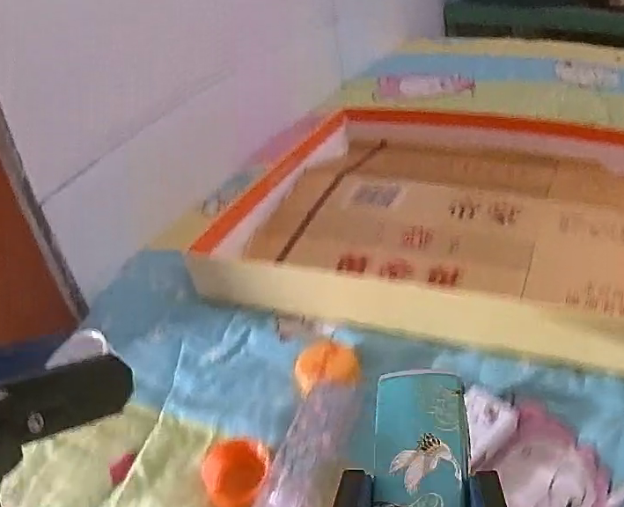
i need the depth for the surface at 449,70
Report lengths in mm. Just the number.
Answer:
647
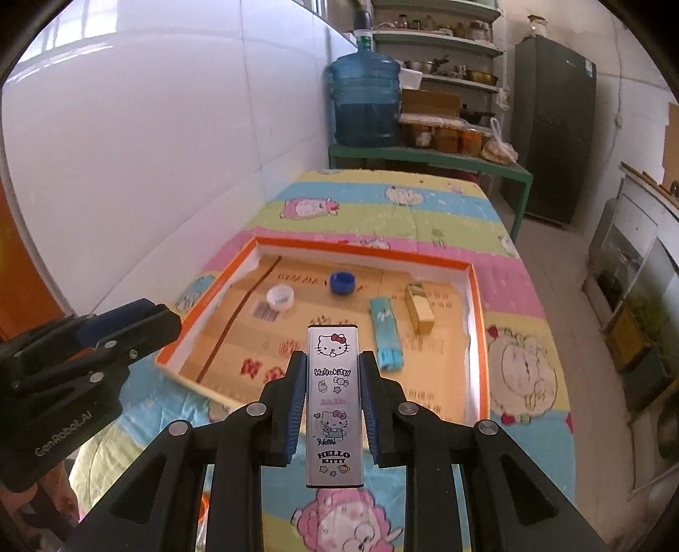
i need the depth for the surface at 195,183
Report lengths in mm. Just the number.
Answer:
334
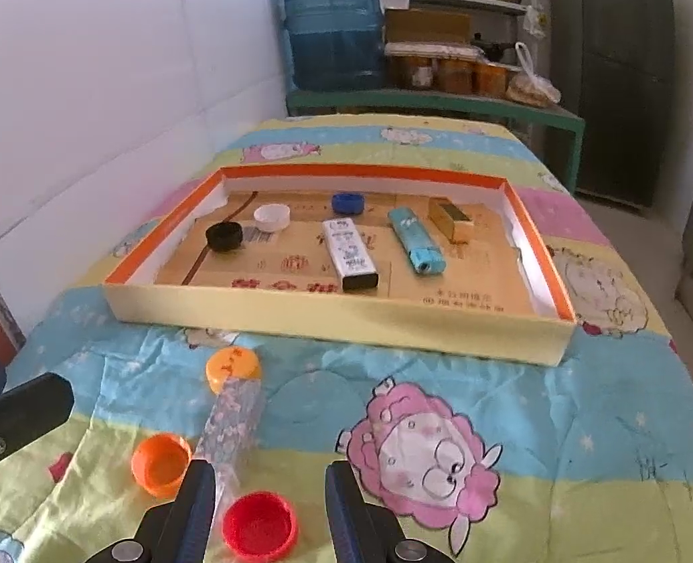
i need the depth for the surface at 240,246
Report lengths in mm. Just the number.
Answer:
329
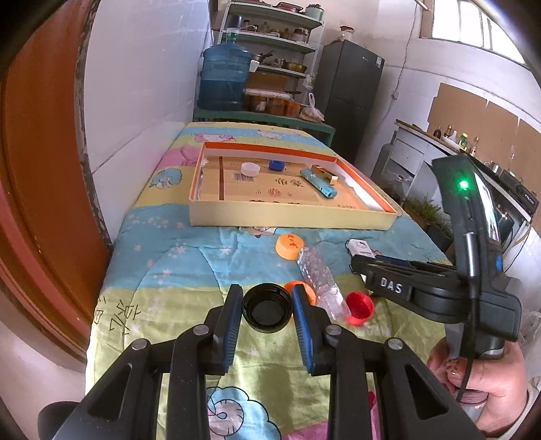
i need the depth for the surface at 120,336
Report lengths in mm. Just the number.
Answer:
112
